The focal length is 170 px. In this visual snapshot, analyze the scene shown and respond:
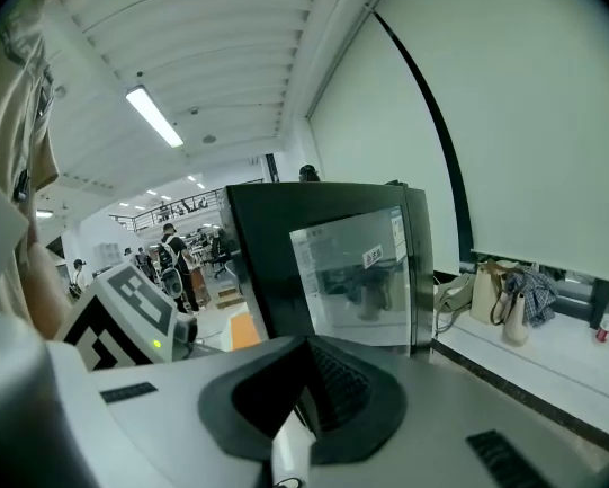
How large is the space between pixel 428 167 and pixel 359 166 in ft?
2.502

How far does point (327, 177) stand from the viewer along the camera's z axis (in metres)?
2.281

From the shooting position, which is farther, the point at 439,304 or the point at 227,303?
the point at 227,303

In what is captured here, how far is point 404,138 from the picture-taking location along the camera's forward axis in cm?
96.6

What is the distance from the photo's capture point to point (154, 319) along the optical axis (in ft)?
0.301

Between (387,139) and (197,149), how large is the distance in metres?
3.131

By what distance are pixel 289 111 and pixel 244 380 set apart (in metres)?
2.940

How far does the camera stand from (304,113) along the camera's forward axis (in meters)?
2.135

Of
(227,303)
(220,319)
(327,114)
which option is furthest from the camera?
(227,303)

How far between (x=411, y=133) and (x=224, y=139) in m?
2.992

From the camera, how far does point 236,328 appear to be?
1.294 m

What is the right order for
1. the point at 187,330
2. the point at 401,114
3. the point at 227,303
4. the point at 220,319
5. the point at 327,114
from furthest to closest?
the point at 227,303, the point at 220,319, the point at 327,114, the point at 401,114, the point at 187,330

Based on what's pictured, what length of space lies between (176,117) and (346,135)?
220.7 centimetres

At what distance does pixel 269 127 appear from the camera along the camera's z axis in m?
2.744

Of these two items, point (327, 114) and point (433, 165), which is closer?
point (433, 165)

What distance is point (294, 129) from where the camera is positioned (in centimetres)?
232.0

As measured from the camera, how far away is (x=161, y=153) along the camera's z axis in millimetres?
2218

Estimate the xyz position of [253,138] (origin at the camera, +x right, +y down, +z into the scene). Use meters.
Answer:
(-0.976, -2.047, 2.924)

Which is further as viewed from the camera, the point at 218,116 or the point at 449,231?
the point at 218,116

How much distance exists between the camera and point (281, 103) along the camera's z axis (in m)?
2.150

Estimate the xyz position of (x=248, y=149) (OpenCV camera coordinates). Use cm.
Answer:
(-111.4, -188.1, 305.1)

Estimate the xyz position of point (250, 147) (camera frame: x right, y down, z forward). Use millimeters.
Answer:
(-1070, -1927, 3049)

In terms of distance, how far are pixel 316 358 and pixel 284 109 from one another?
3.111 meters
